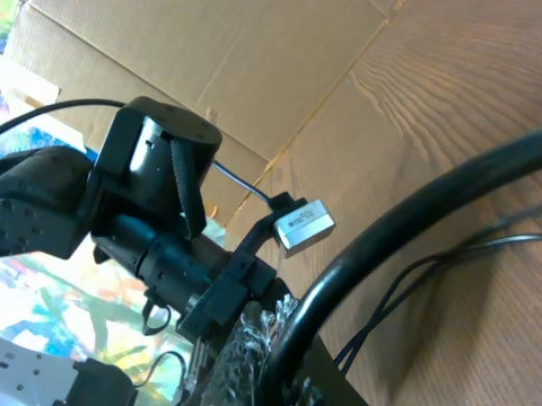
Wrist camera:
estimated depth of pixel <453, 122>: 35.7 centimeters
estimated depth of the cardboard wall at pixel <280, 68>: 76.8 centimeters
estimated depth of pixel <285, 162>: 78.4 centimeters
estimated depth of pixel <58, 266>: 102.3 centimeters
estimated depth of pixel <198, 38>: 74.1 centimeters
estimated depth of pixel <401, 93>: 48.9 centimeters
